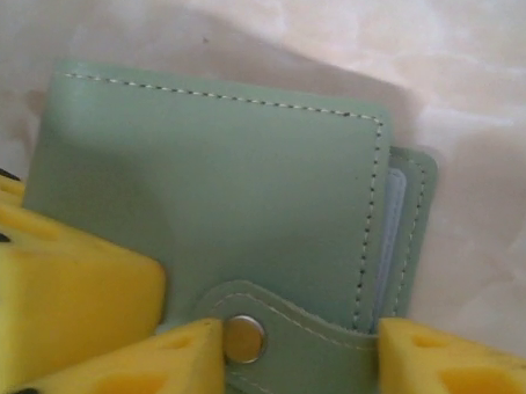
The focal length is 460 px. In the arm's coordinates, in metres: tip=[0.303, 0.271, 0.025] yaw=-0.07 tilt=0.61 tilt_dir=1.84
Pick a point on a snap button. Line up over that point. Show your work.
Snap button: at (245, 336)
Spot straight below the gripper: (303, 340)
Offset right in the picture ≈ -0.010 m
Offset up in the picture ≈ 0.002 m
Picture right, in the arm's axes = (cos(yaw), sin(yaw)) = (cos(-0.07), sin(-0.07)) = (0.998, -0.070)
Picture up, in the arm's axes = (-sin(yaw), cos(yaw)) = (0.070, 0.998)
Move = offset right × picture right + offset up × picture up = -0.010 × (0.998, -0.070) + 0.002 × (0.070, 0.998) = (-0.010, 0.003) m
Target = tip + move = (0.303, 0.271) + (-0.010, 0.003) = (0.293, 0.274) m
Distance to move = √((-0.010)² + 0.003²) = 0.010 m
Lined up already (within 0.02 m)? 0.010 < 0.02, so yes
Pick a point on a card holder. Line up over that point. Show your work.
Card holder: at (232, 181)
Spot straight below the gripper: (303, 340)
Offset right in the picture ≈ -0.014 m
Offset up in the picture ≈ 0.033 m
Picture right, in the arm's axes = (cos(yaw), sin(yaw)) = (cos(-0.07), sin(-0.07)) = (0.998, -0.070)
Picture up, in the arm's axes = (-sin(yaw), cos(yaw)) = (0.070, 0.998)
Move = offset right × picture right + offset up × picture up = -0.014 × (0.998, -0.070) + 0.033 × (0.070, 0.998) = (-0.012, 0.034) m
Target = tip + move = (0.303, 0.271) + (-0.012, 0.034) = (0.291, 0.305) m
Distance to move = √((-0.012)² + 0.034²) = 0.036 m
Lined up already (within 0.02 m)? 0.036 ≥ 0.02, so no
